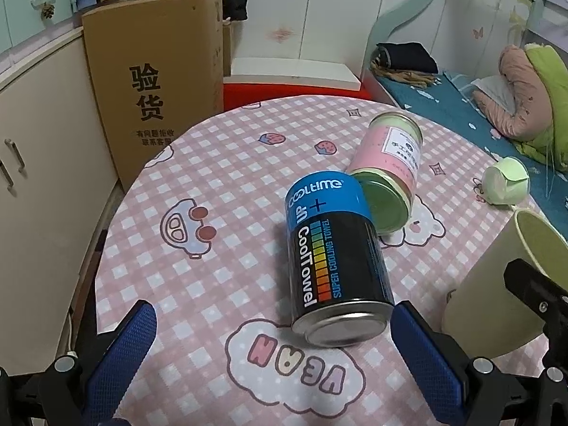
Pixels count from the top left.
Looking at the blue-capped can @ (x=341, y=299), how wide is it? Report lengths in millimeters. Approx. 59 millimeters.
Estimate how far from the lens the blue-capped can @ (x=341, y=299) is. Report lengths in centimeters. Approx. 15 centimeters.
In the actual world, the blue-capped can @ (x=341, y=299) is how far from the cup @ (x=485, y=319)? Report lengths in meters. Approx. 0.10 meters.
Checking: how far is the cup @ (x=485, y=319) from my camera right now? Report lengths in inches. Approx. 6 inches.
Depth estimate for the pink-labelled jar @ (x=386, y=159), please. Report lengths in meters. Approx. 0.23 meters.
